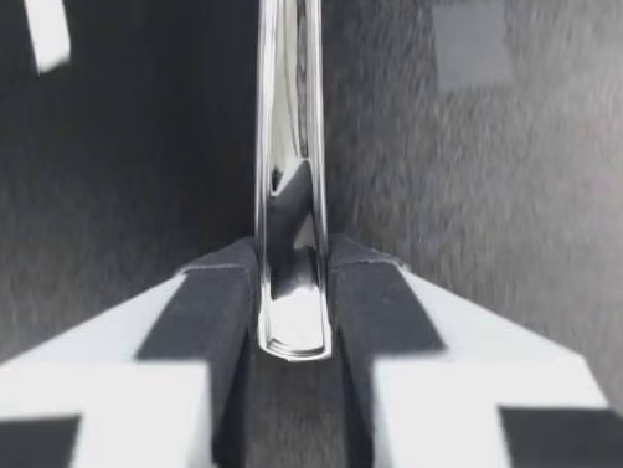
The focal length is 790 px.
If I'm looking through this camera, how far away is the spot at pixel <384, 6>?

0.197 m

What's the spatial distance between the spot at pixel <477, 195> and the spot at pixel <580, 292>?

0.038 m

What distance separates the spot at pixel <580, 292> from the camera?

0.210 m

